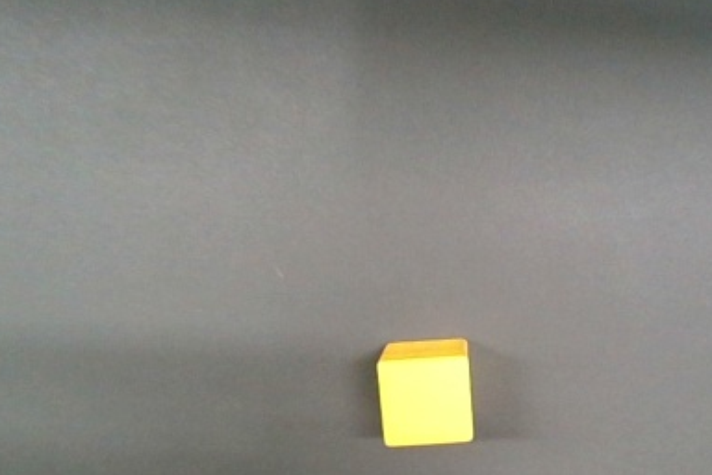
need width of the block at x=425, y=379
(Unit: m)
0.049
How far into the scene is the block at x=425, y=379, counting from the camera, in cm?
39.3
